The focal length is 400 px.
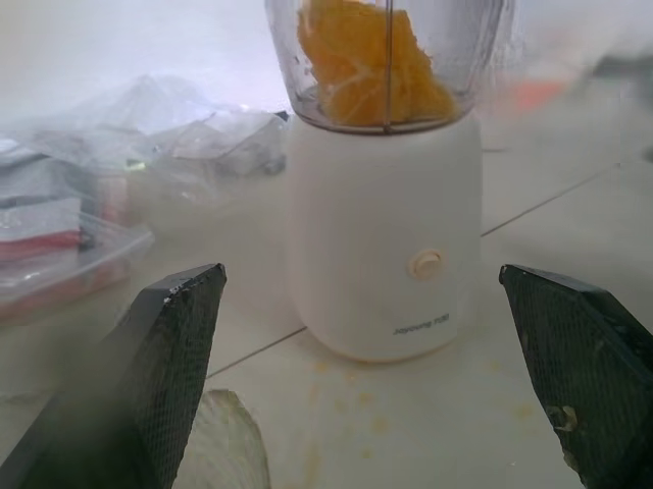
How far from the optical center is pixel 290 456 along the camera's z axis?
0.21m

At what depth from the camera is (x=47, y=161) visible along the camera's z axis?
40.6 centimetres

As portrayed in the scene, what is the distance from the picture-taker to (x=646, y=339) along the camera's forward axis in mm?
63

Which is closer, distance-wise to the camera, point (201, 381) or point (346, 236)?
point (201, 381)

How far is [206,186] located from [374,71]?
30.5 centimetres

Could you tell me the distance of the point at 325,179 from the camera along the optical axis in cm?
19.8

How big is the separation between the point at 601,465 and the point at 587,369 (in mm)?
15

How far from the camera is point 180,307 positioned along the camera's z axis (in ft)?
0.24

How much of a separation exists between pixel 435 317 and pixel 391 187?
8.8cm

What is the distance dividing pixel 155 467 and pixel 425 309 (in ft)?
0.61

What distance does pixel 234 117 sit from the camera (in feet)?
1.62

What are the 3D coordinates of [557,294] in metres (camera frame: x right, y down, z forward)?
(0.046, 0.010, 0.079)

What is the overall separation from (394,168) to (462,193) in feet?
0.15

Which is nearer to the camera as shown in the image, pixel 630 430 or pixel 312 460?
pixel 630 430

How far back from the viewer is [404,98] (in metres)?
0.18

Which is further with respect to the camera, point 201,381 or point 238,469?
point 238,469

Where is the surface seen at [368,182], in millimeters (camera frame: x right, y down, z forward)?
(22, -30, 192)

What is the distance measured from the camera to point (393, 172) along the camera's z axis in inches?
7.42

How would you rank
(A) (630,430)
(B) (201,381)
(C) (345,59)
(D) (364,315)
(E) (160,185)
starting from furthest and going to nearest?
(E) (160,185) > (D) (364,315) > (C) (345,59) > (B) (201,381) > (A) (630,430)

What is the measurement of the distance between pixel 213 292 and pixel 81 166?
1.253 ft

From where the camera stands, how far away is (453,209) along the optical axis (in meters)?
0.21

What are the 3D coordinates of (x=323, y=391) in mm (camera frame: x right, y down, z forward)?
(0, 86, 238)

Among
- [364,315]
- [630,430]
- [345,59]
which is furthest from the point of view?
[364,315]
